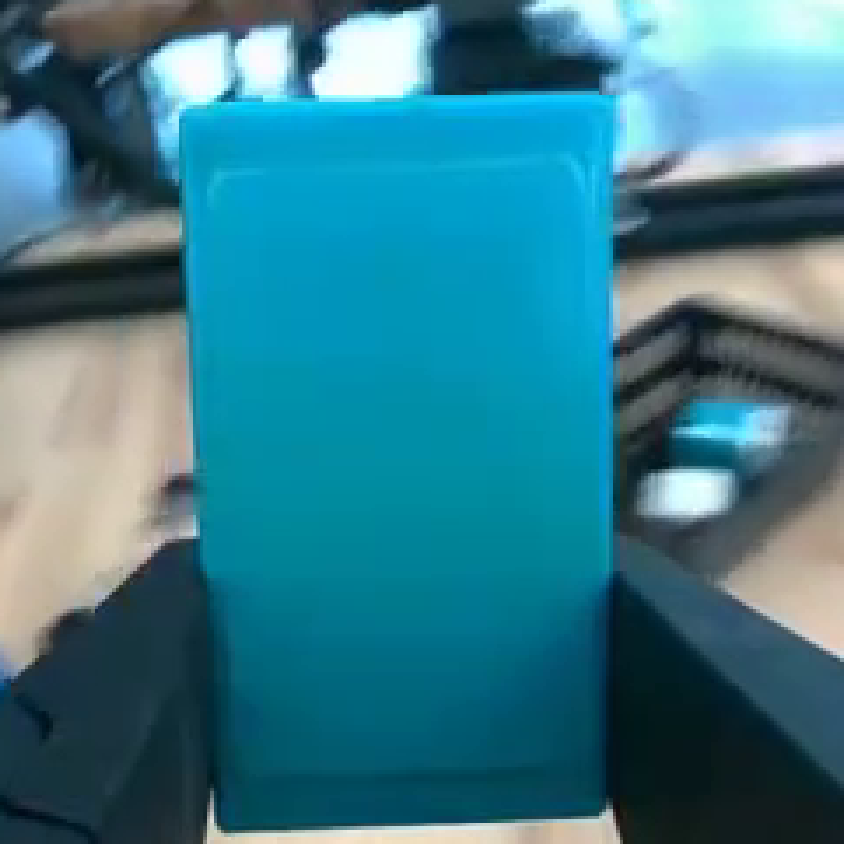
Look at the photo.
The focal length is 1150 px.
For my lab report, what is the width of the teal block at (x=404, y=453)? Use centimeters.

~3.5cm

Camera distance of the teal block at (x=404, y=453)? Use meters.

~0.097m

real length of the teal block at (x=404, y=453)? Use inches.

~2.5in

